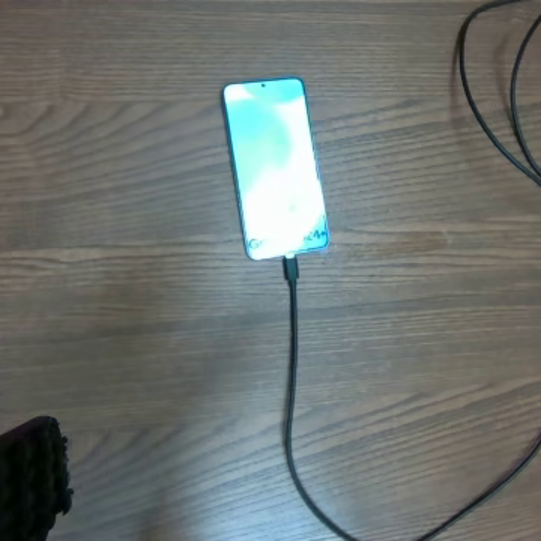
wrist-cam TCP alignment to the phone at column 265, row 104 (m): left: 0.033 and up: 0.014
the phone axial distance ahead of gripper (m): 0.388
